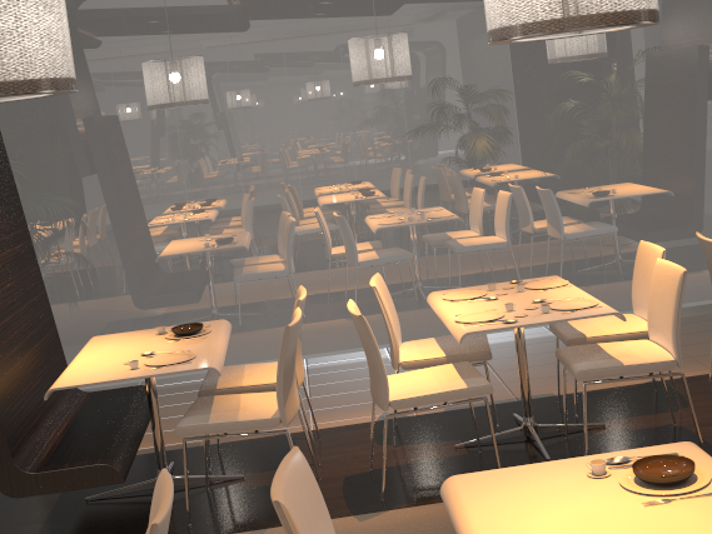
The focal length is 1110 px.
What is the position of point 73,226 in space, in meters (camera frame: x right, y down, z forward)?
(-1.97, -0.28, 7.74)

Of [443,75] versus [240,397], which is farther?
[443,75]

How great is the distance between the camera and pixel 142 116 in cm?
766

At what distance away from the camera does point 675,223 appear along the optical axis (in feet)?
26.3

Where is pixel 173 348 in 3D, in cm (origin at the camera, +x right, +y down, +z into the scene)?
(-91, 40, 558)

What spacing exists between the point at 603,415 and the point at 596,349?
0.62 meters

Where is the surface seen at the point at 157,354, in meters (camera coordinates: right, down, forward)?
(-0.97, 0.42, 5.48)

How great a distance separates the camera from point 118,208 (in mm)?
7740

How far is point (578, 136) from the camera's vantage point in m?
7.89

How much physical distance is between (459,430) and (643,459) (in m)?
3.01

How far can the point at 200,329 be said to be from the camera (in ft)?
19.2

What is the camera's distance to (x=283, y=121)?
304 inches

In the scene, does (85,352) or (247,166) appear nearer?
(85,352)

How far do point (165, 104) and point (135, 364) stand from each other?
2.94m

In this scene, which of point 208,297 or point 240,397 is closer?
point 240,397

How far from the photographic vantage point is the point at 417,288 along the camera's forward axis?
7.97 metres

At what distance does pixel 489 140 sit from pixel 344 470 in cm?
309

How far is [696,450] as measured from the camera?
322 centimetres

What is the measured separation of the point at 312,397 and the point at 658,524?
4529 mm

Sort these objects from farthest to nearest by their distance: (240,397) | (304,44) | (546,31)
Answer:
(304,44) → (240,397) → (546,31)

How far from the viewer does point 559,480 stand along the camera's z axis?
3.12m

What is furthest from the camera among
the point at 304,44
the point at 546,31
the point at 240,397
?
the point at 304,44

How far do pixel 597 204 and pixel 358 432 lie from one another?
2.79 m
